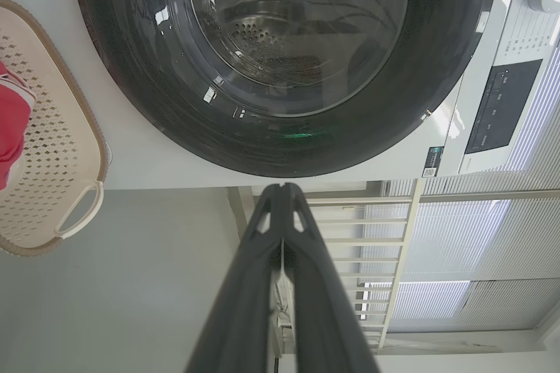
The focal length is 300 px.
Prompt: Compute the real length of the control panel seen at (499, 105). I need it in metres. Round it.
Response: Tip to tip, the control panel seen at (499, 105) measures about 0.15 metres.

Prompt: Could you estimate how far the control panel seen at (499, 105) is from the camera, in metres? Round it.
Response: Along the camera's viewing axis, the control panel seen at (499, 105) is 0.48 metres out.

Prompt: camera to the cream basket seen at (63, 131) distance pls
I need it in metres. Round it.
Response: The cream basket seen at (63, 131) lies at roughly 0.50 metres from the camera.

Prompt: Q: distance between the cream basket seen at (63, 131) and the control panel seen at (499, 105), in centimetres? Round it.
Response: The estimated distance from the control panel seen at (499, 105) to the cream basket seen at (63, 131) is 72 centimetres.

